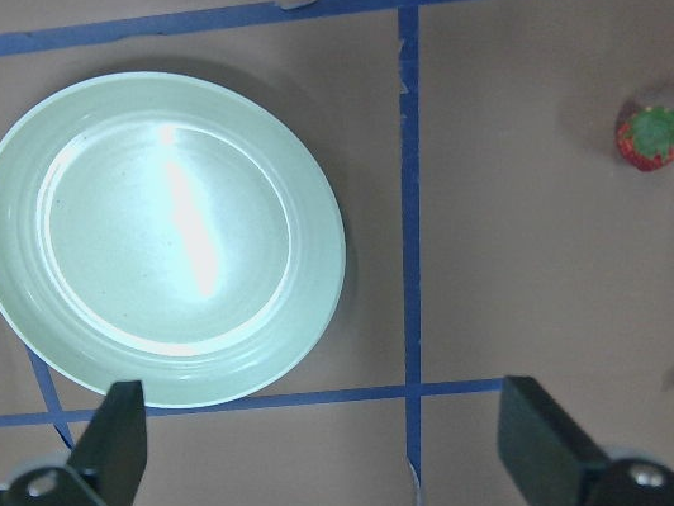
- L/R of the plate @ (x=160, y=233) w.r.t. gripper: left
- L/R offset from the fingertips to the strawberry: 16 cm right
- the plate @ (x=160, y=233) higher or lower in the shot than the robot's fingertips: higher
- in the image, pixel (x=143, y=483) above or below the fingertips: below
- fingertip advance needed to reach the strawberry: 15 cm
